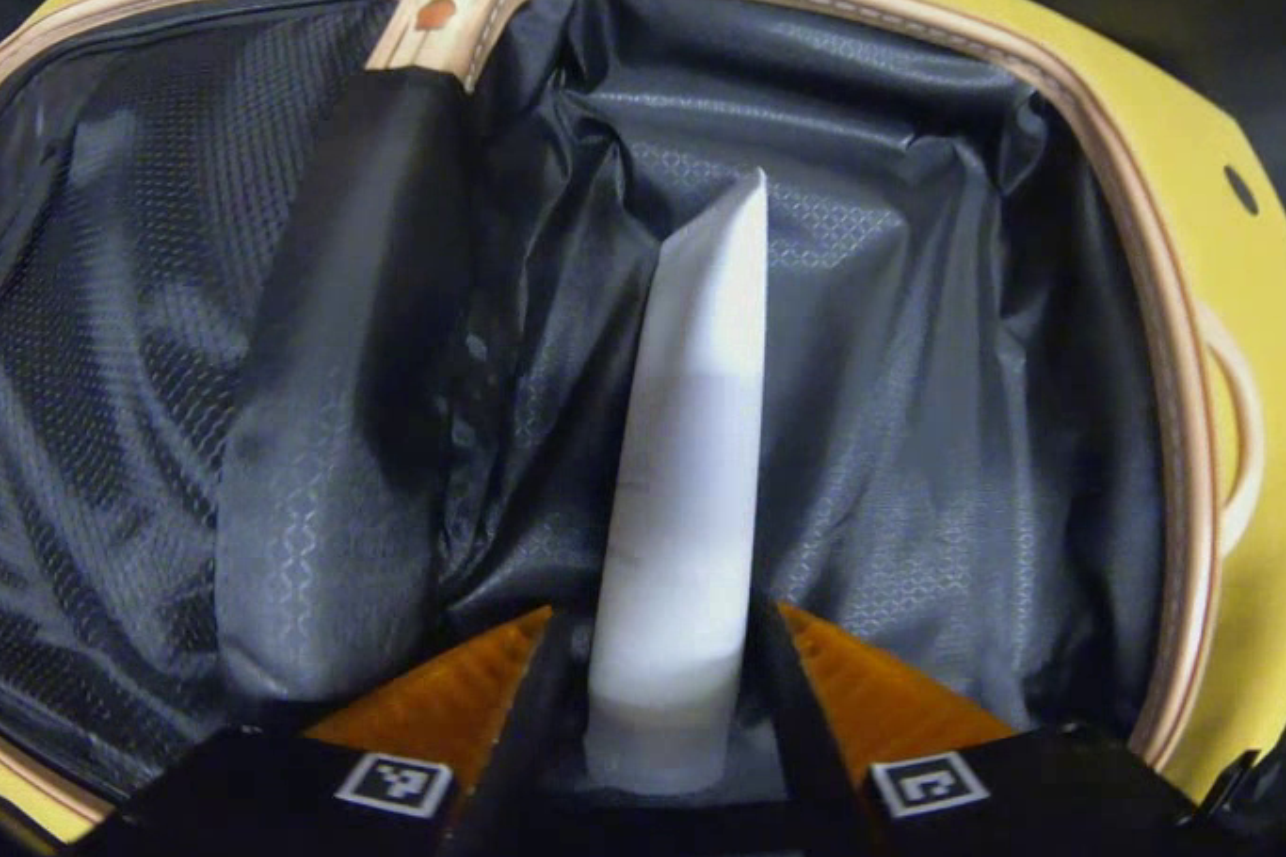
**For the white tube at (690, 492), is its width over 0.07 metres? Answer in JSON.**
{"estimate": false}

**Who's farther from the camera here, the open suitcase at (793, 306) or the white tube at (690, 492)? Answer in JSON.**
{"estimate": "open suitcase"}

